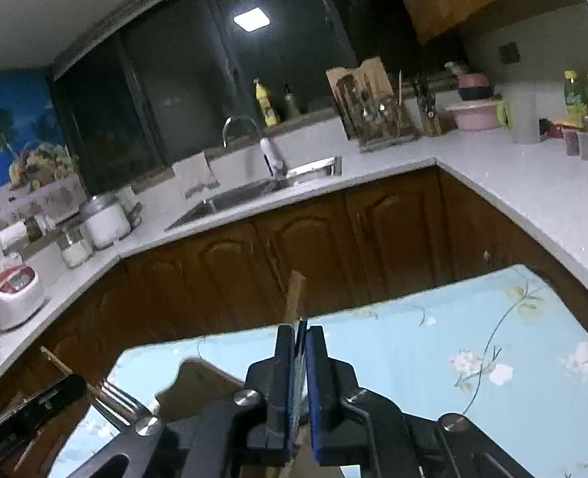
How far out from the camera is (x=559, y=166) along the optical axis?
57.9cm

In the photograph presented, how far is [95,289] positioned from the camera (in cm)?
118.5

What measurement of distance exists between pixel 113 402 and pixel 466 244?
100.0cm

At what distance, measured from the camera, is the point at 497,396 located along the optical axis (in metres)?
0.25

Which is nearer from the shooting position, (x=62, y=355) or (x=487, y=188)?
(x=487, y=188)

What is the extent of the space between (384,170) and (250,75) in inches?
42.07

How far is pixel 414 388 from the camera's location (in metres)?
0.31

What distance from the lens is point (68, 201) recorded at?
1.81 m

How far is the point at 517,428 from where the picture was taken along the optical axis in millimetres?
208

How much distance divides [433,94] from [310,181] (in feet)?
2.31

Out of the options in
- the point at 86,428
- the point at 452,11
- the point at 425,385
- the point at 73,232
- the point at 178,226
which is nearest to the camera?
the point at 425,385

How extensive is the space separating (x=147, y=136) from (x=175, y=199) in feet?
1.66

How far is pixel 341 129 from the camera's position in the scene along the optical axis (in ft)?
5.05

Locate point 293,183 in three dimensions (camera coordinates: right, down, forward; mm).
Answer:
(-1, -232, 1313)

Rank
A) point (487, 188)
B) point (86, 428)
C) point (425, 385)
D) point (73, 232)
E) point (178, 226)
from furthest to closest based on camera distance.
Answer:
point (73, 232) > point (178, 226) > point (487, 188) > point (86, 428) > point (425, 385)

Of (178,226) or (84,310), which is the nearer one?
(84,310)

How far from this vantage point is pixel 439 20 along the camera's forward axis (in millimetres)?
1011

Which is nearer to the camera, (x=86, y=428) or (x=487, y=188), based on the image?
(x=86, y=428)

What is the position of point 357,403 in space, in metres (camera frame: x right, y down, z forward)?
(0.017, 0.044, 0.077)

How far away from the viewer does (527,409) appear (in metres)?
0.22

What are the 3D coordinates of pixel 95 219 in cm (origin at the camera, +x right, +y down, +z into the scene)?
(-113.5, -12.0, 156.5)

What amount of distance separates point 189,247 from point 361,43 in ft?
4.51

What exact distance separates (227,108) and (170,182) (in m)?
0.56
